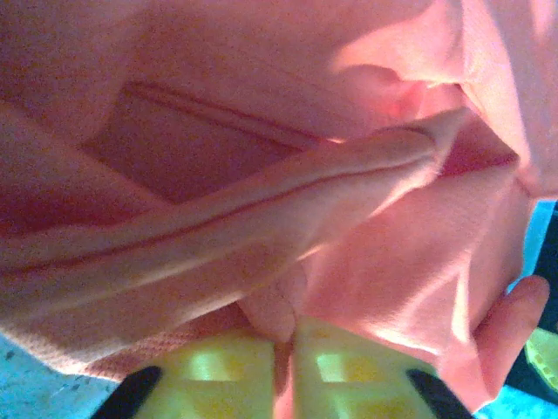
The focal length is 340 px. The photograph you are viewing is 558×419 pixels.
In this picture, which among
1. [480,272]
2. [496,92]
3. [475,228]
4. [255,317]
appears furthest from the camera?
[480,272]

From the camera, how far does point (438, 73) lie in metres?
0.120

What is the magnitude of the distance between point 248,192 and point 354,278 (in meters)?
0.057

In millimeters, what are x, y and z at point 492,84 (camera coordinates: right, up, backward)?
(91, 53, -143)

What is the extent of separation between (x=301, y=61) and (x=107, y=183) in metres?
0.064

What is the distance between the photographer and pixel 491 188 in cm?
10.3

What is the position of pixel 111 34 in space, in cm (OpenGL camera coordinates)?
(-3.3, 3.4, -6.6)

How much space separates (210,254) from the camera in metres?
0.071

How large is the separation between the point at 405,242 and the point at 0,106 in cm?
10.5

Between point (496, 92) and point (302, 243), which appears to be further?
point (496, 92)

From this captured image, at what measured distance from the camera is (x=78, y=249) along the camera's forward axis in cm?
6.1

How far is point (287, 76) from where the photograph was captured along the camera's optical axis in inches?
3.82

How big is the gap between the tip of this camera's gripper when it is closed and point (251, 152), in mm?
51

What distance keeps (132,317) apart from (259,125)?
0.190ft

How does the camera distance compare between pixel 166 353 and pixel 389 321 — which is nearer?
pixel 166 353

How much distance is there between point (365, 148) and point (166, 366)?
0.207 feet

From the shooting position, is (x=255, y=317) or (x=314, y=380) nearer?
(x=314, y=380)

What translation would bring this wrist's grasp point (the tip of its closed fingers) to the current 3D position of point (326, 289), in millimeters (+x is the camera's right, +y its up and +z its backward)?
(15, 8, -20)

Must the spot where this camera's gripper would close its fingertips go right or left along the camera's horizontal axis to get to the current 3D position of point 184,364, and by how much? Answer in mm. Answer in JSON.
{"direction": "left", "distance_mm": 20}

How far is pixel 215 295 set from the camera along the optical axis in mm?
75

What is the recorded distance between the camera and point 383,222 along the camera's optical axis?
109mm

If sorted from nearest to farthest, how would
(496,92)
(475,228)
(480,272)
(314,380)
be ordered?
(314,380), (475,228), (496,92), (480,272)

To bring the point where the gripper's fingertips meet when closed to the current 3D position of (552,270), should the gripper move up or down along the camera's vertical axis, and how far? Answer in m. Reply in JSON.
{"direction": "down", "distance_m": 0.075}

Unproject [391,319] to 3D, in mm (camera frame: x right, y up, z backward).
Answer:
(37, -36, -110)

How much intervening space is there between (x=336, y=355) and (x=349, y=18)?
0.298 feet

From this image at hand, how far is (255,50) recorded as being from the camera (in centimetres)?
8.9

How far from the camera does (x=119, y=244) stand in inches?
2.51
